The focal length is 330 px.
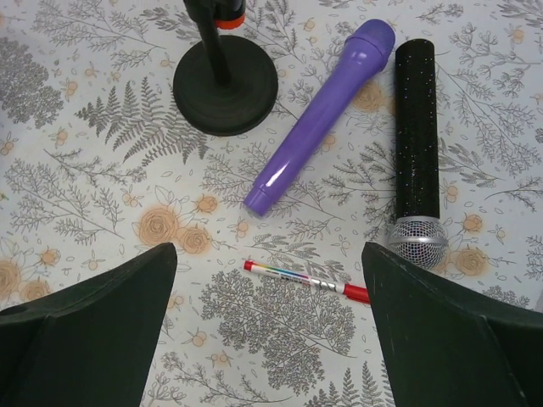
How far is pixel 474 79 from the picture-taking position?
364mm

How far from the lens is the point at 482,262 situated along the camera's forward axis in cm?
33.1

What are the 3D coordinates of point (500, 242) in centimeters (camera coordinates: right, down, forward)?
(23.1, 3.5, 33.4)

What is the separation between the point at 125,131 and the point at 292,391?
0.320 metres

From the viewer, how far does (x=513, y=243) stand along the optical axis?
33.4cm

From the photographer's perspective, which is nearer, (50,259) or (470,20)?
(50,259)

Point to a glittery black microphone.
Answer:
(416, 144)

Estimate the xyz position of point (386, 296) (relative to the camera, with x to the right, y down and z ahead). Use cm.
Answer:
(4.1, 3.2, 11.9)

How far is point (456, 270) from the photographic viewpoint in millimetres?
330

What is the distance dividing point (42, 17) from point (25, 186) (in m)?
0.207

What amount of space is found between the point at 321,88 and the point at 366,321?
237 mm

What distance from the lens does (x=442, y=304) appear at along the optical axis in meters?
0.081

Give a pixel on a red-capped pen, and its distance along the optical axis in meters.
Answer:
(305,281), 0.332 meters

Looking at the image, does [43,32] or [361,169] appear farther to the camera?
[43,32]

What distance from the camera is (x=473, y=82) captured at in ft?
1.193

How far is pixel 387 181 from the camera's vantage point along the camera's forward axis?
1.139 ft

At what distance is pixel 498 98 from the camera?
1.179 ft

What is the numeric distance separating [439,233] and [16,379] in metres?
0.302

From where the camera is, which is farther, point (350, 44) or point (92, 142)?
point (92, 142)
